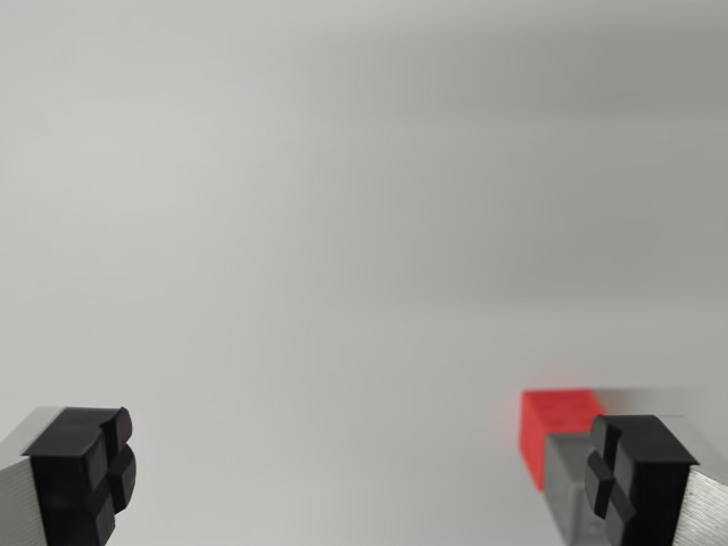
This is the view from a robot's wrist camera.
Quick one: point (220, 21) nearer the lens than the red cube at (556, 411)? Yes.
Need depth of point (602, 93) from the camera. About 39.5 cm.
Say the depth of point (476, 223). About 41.9 cm.
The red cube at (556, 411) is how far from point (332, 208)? About 22.8 cm.
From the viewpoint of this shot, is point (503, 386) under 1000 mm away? Yes.
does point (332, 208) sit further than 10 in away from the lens Yes.
